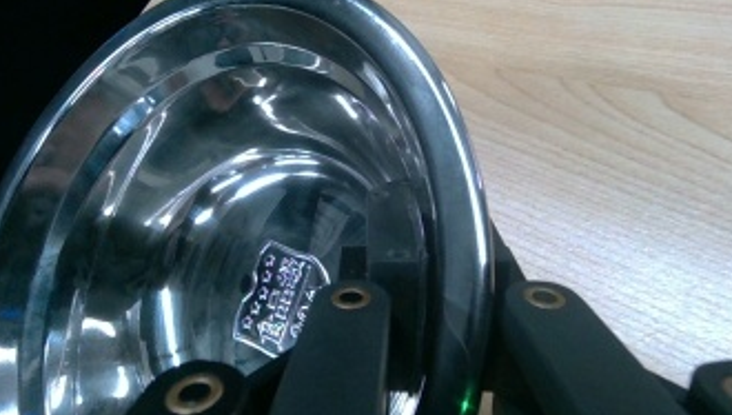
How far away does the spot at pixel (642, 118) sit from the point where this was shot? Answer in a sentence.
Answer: From the look of it, the spot at pixel (642, 118) is 163 mm from the camera.
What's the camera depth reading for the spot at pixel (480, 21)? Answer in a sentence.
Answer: Relative to the camera, the spot at pixel (480, 21) sits at a depth of 217 mm.
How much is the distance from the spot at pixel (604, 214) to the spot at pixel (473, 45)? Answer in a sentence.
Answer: The 3D distance between the spot at pixel (604, 214) and the spot at pixel (473, 45) comes to 99 mm.
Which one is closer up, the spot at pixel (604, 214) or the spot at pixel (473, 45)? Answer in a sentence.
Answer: Of the spot at pixel (604, 214) and the spot at pixel (473, 45), the one in front from the camera's view is the spot at pixel (604, 214).
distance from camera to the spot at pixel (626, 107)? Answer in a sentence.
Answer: From where the picture was taken, the spot at pixel (626, 107) is about 167 mm away.
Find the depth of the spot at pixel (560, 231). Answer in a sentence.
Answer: The camera depth at the spot at pixel (560, 231) is 161 mm.
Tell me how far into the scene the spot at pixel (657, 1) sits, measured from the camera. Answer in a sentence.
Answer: Looking through the camera, the spot at pixel (657, 1) is about 178 mm away.
